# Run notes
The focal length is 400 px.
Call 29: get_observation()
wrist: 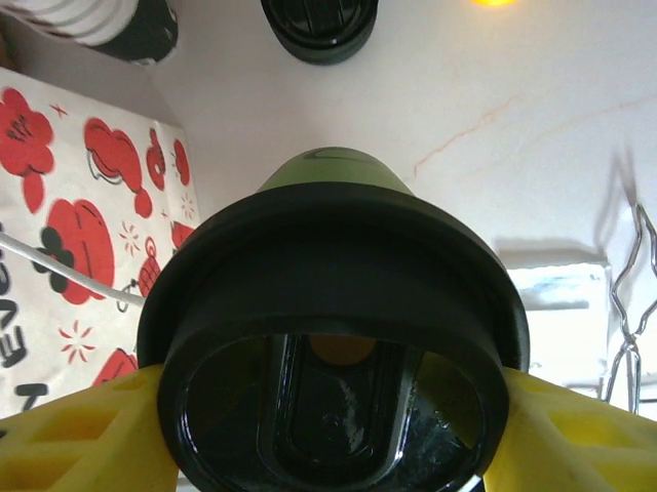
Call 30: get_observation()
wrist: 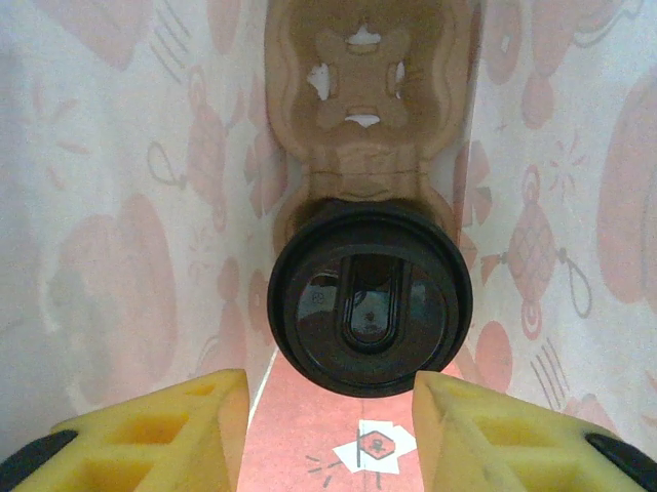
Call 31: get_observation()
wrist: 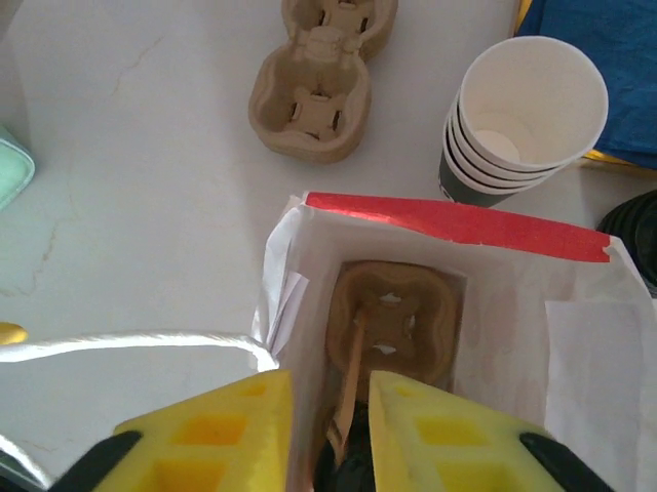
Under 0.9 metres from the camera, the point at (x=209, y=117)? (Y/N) Y.
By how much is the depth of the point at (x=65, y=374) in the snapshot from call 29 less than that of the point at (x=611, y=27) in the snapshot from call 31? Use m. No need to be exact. 0.16 metres.
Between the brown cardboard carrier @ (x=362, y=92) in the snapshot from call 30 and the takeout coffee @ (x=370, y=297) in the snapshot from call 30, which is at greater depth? The brown cardboard carrier.
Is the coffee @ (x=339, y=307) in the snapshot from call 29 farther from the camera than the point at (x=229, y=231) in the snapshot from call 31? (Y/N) N.
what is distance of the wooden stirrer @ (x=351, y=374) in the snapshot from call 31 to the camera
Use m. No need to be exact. Around 0.34 metres.
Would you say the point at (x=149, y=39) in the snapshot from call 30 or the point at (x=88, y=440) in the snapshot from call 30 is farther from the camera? The point at (x=149, y=39) in the snapshot from call 30.
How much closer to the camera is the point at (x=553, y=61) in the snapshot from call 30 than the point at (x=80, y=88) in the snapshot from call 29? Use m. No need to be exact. 0.25 metres.
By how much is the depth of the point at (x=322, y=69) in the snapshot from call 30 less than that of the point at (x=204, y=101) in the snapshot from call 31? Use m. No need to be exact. 0.21 metres.
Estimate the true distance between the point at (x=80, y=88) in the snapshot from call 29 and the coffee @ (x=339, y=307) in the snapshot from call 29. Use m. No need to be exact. Around 0.43 metres.
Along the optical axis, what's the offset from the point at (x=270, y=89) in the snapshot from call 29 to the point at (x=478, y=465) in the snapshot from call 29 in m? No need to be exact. Around -0.29 metres.
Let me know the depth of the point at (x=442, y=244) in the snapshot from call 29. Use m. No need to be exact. Around 0.08 metres.
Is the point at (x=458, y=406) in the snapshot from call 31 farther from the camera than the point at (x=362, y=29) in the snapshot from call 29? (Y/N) N.
